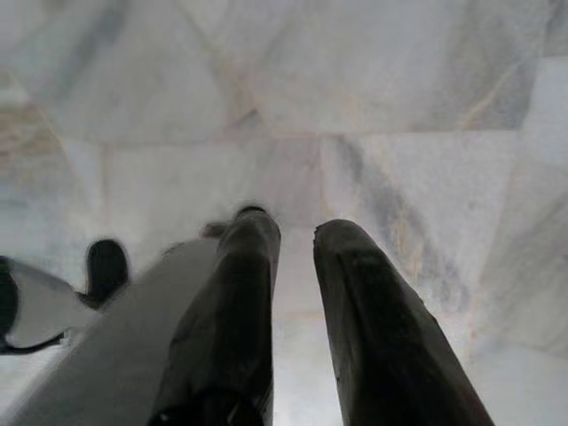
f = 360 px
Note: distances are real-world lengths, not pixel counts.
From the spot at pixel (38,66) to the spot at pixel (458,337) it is 90.4 cm.
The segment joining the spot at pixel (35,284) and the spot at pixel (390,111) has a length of 57.9 cm.
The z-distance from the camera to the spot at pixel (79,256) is 65.1 cm.
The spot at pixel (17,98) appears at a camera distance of 64.3 cm.
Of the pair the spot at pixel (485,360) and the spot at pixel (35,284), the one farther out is the spot at pixel (485,360).
